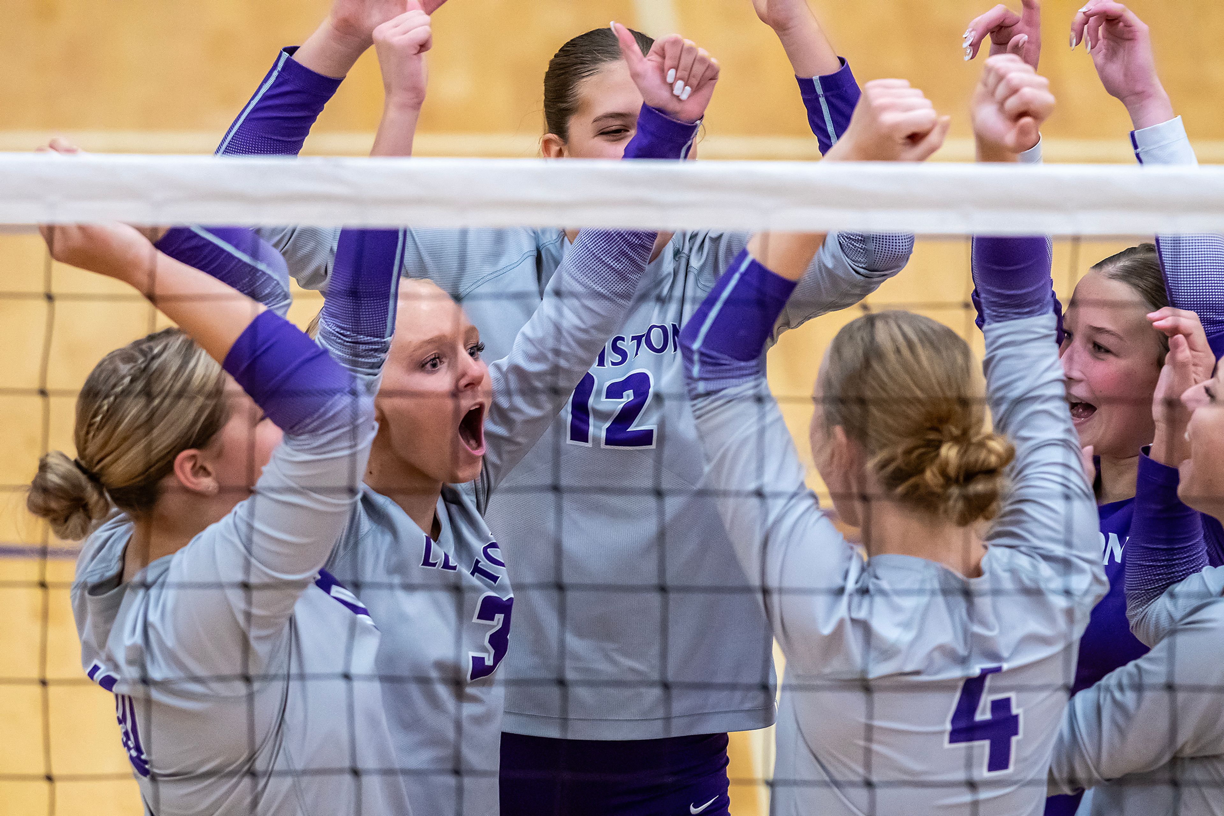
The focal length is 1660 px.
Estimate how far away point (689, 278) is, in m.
2.128
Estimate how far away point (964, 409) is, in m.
1.689
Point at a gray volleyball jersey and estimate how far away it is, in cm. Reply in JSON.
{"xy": [621, 492], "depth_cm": 206.6}
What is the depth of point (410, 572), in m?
1.825
